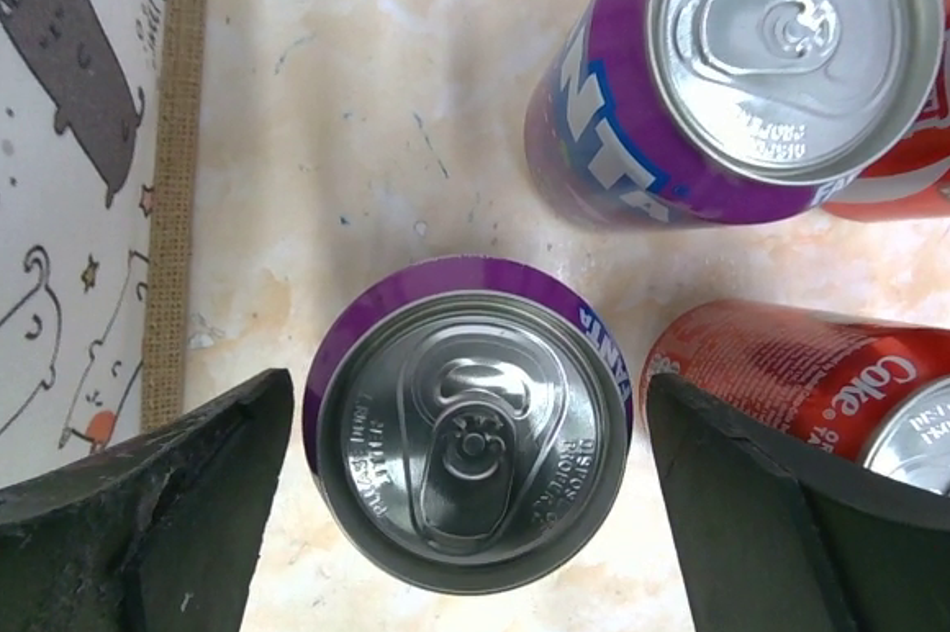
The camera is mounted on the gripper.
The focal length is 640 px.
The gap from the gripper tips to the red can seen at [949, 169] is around 5 in.
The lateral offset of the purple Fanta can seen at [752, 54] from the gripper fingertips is 2 in right.
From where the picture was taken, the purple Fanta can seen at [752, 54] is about 4 in away.
